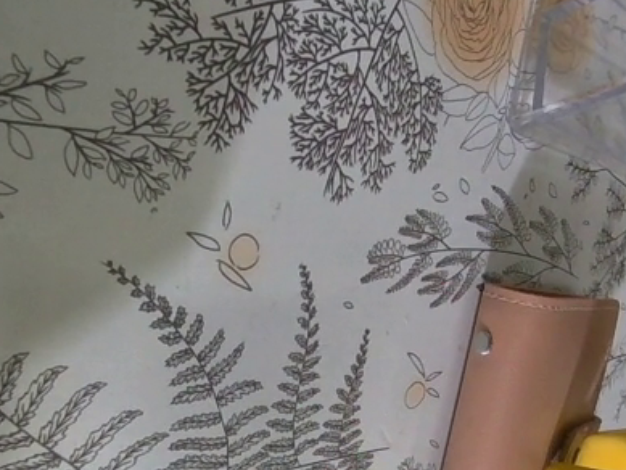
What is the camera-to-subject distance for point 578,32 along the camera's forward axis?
0.645 feet

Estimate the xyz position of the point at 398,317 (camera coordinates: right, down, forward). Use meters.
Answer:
(0.022, 0.021, 0.160)

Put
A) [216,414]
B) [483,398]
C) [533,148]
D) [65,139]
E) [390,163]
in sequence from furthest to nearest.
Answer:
[533,148], [483,398], [390,163], [216,414], [65,139]

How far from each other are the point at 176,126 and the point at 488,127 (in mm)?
95

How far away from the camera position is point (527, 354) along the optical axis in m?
0.168

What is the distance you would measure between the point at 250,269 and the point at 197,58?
4.1 cm

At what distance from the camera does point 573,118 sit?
0.199m

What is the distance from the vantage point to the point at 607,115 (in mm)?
214

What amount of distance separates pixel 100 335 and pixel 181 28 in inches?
2.14

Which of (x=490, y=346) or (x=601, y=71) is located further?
(x=601, y=71)

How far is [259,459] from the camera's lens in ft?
0.445

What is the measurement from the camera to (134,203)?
0.356 ft

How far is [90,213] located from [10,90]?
22 millimetres

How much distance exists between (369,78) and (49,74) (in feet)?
0.226

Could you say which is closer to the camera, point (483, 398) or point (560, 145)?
point (483, 398)

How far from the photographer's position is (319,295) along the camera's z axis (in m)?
0.140

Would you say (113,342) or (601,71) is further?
(601,71)

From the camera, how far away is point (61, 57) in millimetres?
98

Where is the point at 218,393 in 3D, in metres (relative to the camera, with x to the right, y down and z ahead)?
(-0.019, 0.032, 0.125)

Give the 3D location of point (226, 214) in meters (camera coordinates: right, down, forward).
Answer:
(-0.017, -0.004, 0.121)

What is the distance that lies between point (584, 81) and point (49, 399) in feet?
0.591

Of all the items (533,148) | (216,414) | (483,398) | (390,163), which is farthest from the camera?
(533,148)

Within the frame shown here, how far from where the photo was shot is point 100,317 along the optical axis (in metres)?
0.107
